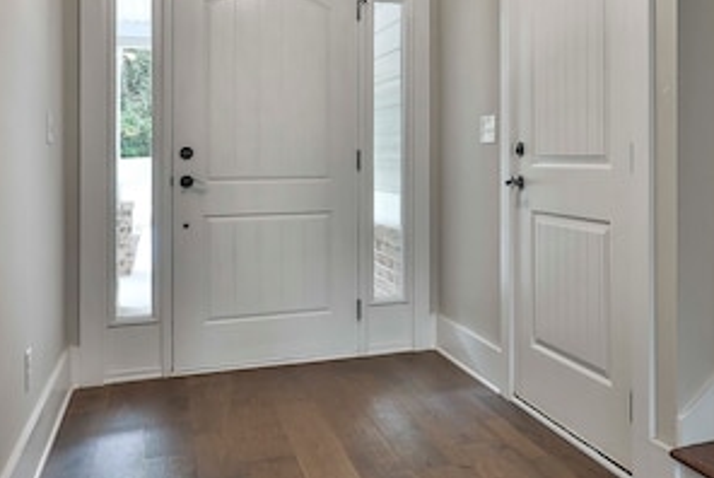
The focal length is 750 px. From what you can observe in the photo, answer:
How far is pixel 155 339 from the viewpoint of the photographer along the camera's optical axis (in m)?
3.81

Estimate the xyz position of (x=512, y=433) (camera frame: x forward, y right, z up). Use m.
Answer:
(2.88, 0.60, -0.74)

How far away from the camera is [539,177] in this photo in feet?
9.54

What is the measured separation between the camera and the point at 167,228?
12.4 ft

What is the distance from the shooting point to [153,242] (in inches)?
148

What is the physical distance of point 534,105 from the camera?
2915 mm

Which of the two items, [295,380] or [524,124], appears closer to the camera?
[524,124]

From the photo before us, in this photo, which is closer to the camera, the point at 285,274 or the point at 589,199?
the point at 589,199

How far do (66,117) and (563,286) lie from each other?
2.34 metres

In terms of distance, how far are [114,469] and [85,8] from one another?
6.62 feet

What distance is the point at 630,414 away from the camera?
2.39 metres

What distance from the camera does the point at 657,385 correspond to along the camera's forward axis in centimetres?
223

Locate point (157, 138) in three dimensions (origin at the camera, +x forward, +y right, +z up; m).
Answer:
(3.72, -0.91, 0.49)

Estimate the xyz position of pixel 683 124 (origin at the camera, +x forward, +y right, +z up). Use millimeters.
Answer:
(2062, 964, 335)

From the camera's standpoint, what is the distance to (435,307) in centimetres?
412

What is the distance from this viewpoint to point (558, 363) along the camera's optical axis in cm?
284

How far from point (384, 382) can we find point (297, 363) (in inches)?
22.4

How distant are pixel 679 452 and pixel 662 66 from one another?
114 centimetres

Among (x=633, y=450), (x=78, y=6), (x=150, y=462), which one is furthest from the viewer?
(x=78, y=6)

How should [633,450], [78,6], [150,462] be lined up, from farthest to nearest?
[78,6] > [150,462] > [633,450]

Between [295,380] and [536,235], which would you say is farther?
[295,380]

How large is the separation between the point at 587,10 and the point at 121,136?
225cm

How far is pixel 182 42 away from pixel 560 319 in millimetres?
2211
